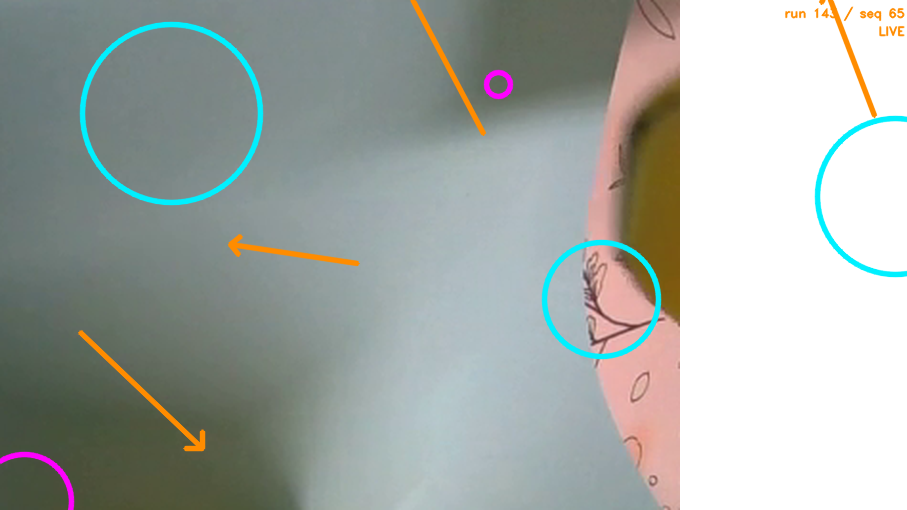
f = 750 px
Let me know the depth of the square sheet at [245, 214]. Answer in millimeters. 83
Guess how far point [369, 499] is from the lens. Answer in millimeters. 99
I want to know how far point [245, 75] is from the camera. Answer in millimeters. 81
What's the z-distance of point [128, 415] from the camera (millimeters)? 76
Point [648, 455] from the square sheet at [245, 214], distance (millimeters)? 101
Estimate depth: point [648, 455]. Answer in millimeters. 143
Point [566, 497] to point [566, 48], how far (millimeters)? 73
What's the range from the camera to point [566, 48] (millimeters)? 114
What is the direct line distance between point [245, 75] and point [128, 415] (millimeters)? 38
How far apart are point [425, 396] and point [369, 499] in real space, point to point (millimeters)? 16
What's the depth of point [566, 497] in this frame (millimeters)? 126
